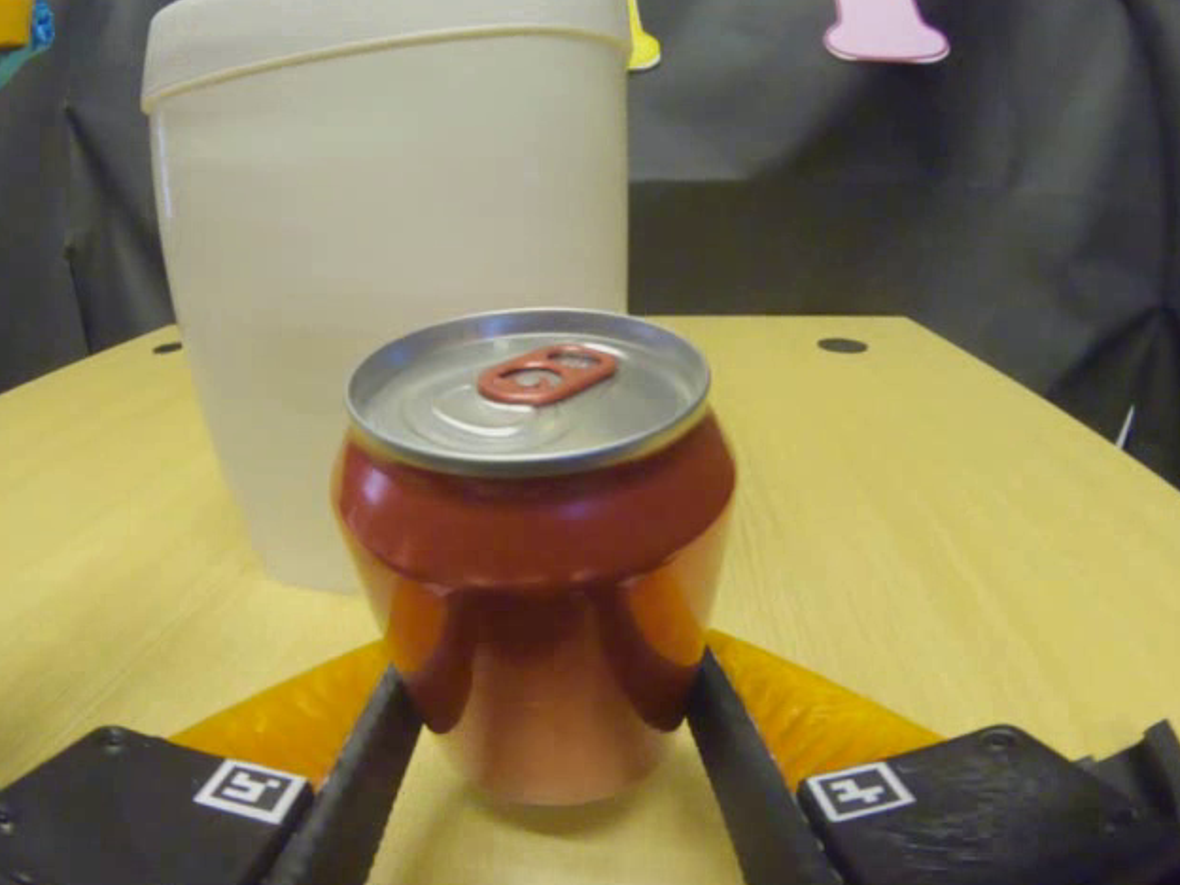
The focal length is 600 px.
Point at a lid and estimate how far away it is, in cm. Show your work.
Location: (507, 394)
Edges: (348, 392), (706, 392)
Apparent size = 706 - 348 = 358 px
Real size ≈ 5.3 cm
Depth = focal length × real size / apparent size = 600 × 5.3 / 358 = 8.9 cm
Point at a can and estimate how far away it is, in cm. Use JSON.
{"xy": [532, 469], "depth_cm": 7.2}
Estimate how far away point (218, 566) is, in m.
0.28
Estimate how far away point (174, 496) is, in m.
0.35
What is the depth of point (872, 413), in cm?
43.8
